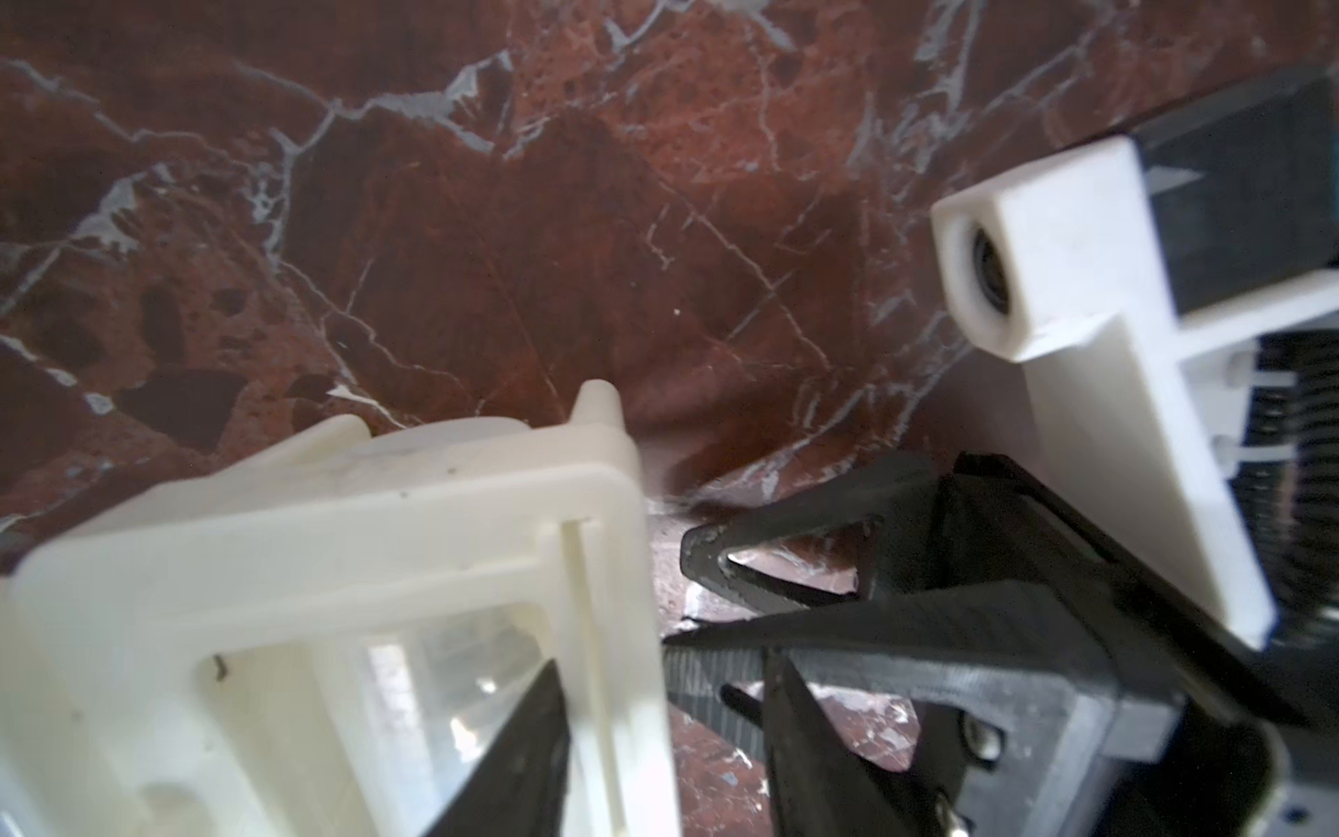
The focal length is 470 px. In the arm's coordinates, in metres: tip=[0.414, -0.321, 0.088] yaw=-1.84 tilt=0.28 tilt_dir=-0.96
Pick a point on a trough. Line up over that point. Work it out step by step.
Trough: at (328, 531)
Spot straight below the gripper: (661, 652)
Error right in the picture ~ -0.052 m
Error up in the picture ~ 0.039 m
Picture right, in the arm's axes = (cos(yaw), sin(yaw)) = (cos(-1.84), sin(-1.84)) = (-0.266, -0.964)
Picture up, in the arm's axes = (-sin(yaw), cos(yaw)) = (0.964, -0.266)
Move = error right * picture right + error up * picture up = -0.052 * (-0.266, -0.964) + 0.039 * (0.964, -0.266) = (0.051, 0.040) m
Target = tip + move = (0.414, -0.321) + (0.051, 0.040) = (0.465, -0.281) m
Distance to move = sqrt(0.051**2 + 0.040**2) = 0.065 m
Lined up before moving (within 0.02 m)? 0.065 >= 0.02, so no
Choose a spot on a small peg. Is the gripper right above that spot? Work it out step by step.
Small peg: at (601, 395)
Spot straight below the gripper: (661, 652)
Error right in the picture ~ -0.009 m
Error up in the picture ~ 0.042 m
Picture right, in the arm's axes = (cos(yaw), sin(yaw)) = (cos(-1.84), sin(-1.84)) = (-0.266, -0.964)
Picture up, in the arm's axes = (-sin(yaw), cos(yaw)) = (0.964, -0.266)
Move = error right * picture right + error up * picture up = -0.009 * (-0.266, -0.964) + 0.042 * (0.964, -0.266) = (0.043, -0.002) m
Target = tip + move = (0.414, -0.321) + (0.043, -0.002) = (0.457, -0.323) m
Distance to move = sqrt(0.043**2 + (-0.002)**2) = 0.043 m
Lined up (within 0.02 m)? 0.043 >= 0.02, so no
